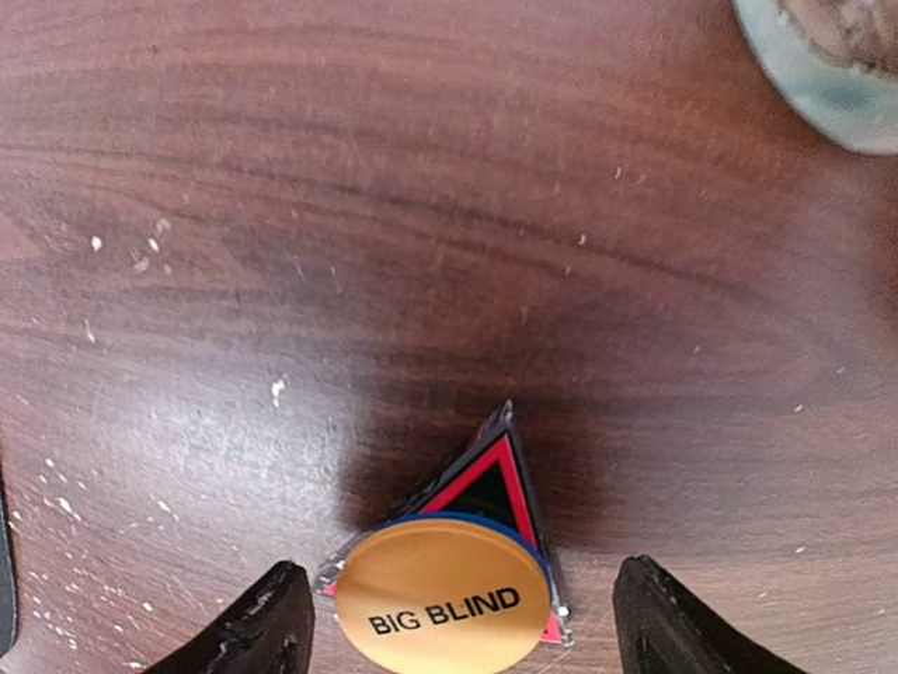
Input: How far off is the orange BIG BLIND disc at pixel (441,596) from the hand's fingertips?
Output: 6 mm.
